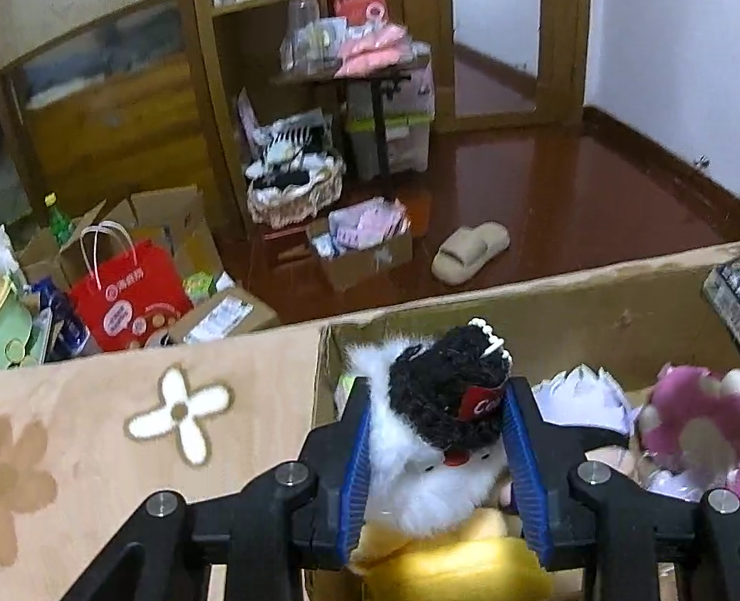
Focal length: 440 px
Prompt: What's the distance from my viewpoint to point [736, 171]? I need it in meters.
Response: 1.018

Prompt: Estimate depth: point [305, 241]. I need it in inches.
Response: 44.3

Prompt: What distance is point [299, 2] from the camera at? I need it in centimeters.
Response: 88.3

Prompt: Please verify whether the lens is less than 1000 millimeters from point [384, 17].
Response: no

